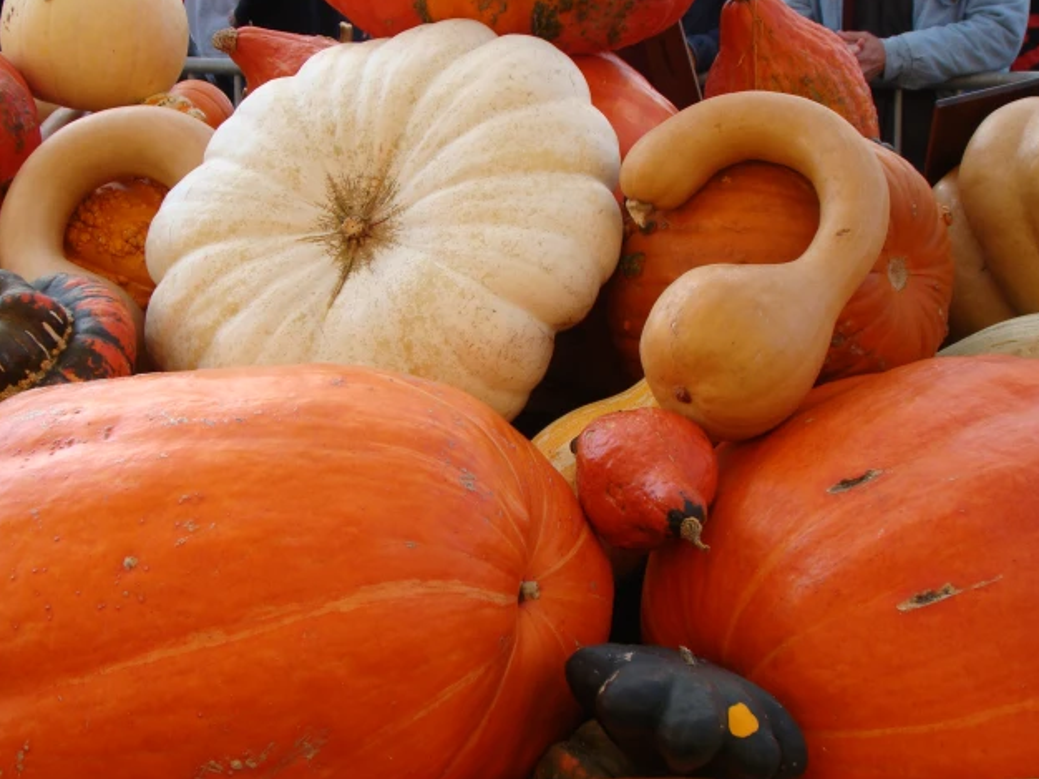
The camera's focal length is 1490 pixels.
The range from the camera to the tan butternut squash at [754, 308] is 1.00 m.
Measured from the camera, the surface at [410, 308] is 1.17 m away.
The camera sees the white pumpkin at [395, 216] at a depth of 1.22 m.
The distance from the camera to the surface at [387, 479] is 0.91 m.
Relative to the camera, the surface at [357, 460] sits at a depth of 0.92 m.
